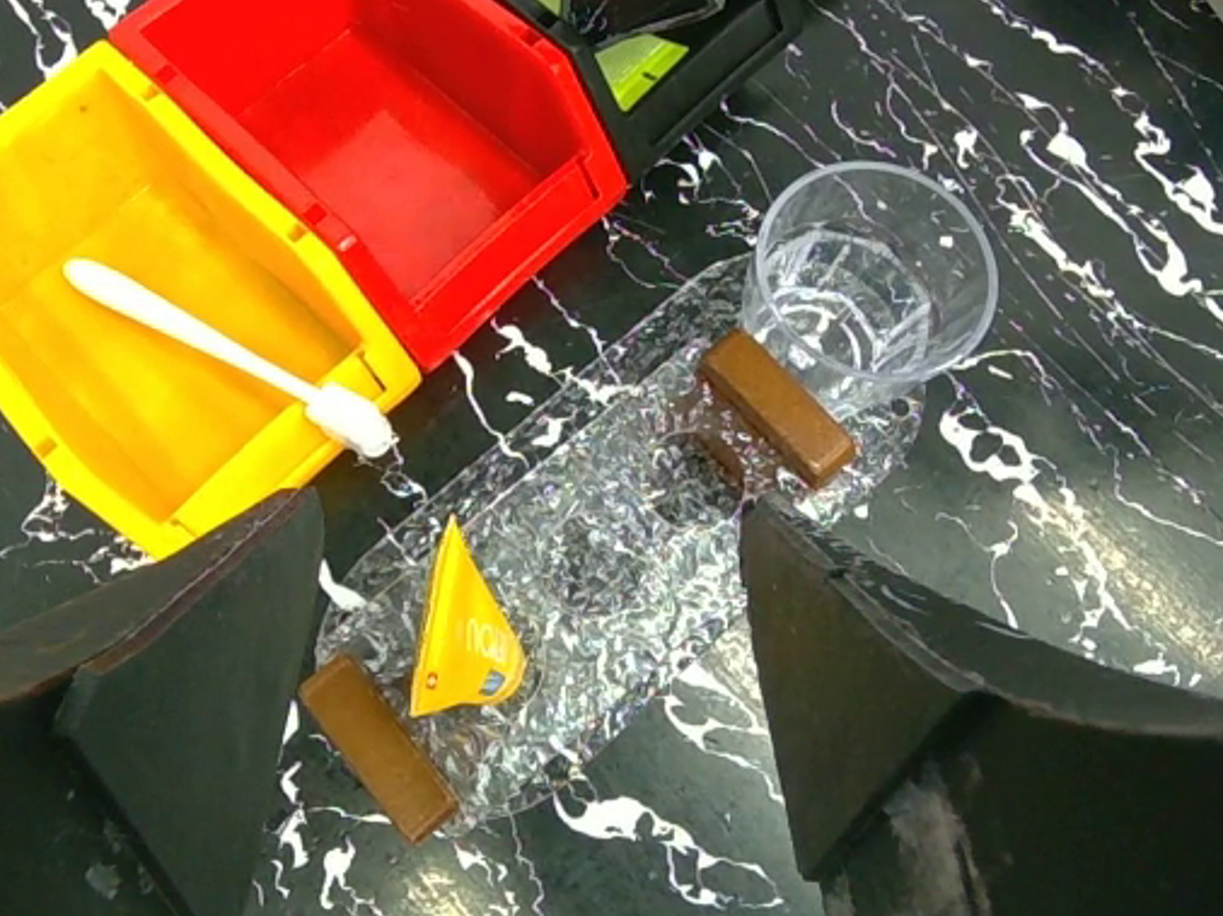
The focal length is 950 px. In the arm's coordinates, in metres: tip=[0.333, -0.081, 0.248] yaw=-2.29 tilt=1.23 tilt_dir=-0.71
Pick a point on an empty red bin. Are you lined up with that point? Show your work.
Empty red bin: pixel (378, 122)
Spot straight below the gripper: (537, 640)
Gap right in the picture ≈ -0.079 m
Gap up in the picture ≈ 0.247 m
Picture right, in the arm's axes = (cos(yaw), sin(yaw)) = (cos(-2.29), sin(-2.29)) = (-0.659, -0.752)
Picture up, in the arm's axes = (-sin(yaw), cos(yaw)) = (0.752, -0.659)
Move = gap right × picture right + gap up × picture up = -0.079 × (-0.659, -0.752) + 0.247 × (0.752, -0.659) = (0.238, -0.103) m
Target = tip + move = (0.333, -0.081) + (0.238, -0.103) = (0.571, -0.184) m
Length of the move = √(0.238² + (-0.103)²) = 0.259 m
Lined up (within 0.02 m)? 0.259 ≥ 0.02, so no
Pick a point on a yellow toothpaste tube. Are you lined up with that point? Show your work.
Yellow toothpaste tube: pixel (467, 629)
Spot straight below the gripper: (537, 640)
Gap right in the picture ≈ -0.017 m
Gap up in the picture ≈ -0.005 m
Picture right, in the arm's axes = (cos(yaw), sin(yaw)) = (cos(-2.29), sin(-2.29)) = (-0.659, -0.752)
Picture up, in the arm's axes = (-sin(yaw), cos(yaw)) = (0.752, -0.659)
Move = gap right × picture right + gap up × picture up = -0.017 × (-0.659, -0.752) + (-0.005) × (0.752, -0.659) = (0.007, 0.016) m
Target = tip + move = (0.333, -0.081) + (0.007, 0.016) = (0.340, -0.065) m
Length of the move = √(0.007² + 0.016²) = 0.017 m
Lined up (within 0.02 m)? 0.017 < 0.02, so yes
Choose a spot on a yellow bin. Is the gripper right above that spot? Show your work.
Yellow bin: pixel (30, 240)
Spot straight below the gripper: (537, 640)
Gap right in the picture ≈ -0.226 m
Gap up in the picture ≈ 0.174 m
Picture right, in the arm's axes = (cos(yaw), sin(yaw)) = (cos(-2.29), sin(-2.29)) = (-0.659, -0.752)
Picture up, in the arm's axes = (-sin(yaw), cos(yaw)) = (0.752, -0.659)
Move = gap right × picture right + gap up × picture up = -0.226 × (-0.659, -0.752) + 0.174 × (0.752, -0.659) = (0.280, 0.055) m
Target = tip + move = (0.333, -0.081) + (0.280, 0.055) = (0.613, -0.026) m
Length of the move = √(0.280² + 0.055²) = 0.285 m
Lined up (within 0.02 m)? 0.285 ≥ 0.02, so no
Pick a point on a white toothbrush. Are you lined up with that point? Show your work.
White toothbrush: pixel (167, 317)
Spot straight below the gripper: (537, 640)
Gap right in the picture ≈ -0.155 m
Gap up in the picture ≈ 0.133 m
Picture right, in the arm's axes = (cos(yaw), sin(yaw)) = (cos(-2.29), sin(-2.29)) = (-0.659, -0.752)
Picture up, in the arm's axes = (-sin(yaw), cos(yaw)) = (0.752, -0.659)
Move = gap right × picture right + gap up × picture up = -0.155 × (-0.659, -0.752) + 0.133 × (0.752, -0.659) = (0.202, 0.029) m
Target = tip + move = (0.333, -0.081) + (0.202, 0.029) = (0.535, -0.052) m
Length of the move = √(0.202² + 0.029²) = 0.204 m
Lined up (within 0.02 m)? 0.204 ≥ 0.02, so no
